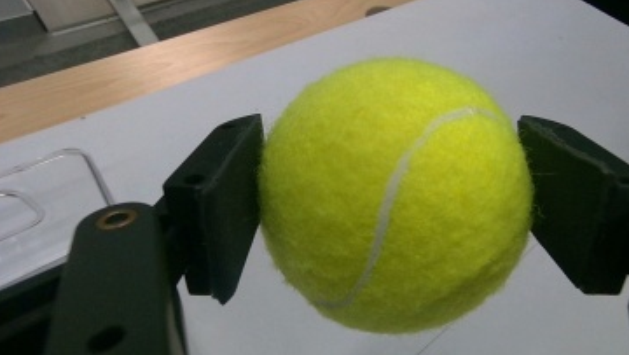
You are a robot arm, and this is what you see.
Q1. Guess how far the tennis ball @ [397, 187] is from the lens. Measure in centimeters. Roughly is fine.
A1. around 8 cm

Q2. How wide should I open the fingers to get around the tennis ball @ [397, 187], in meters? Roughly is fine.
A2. around 0.07 m

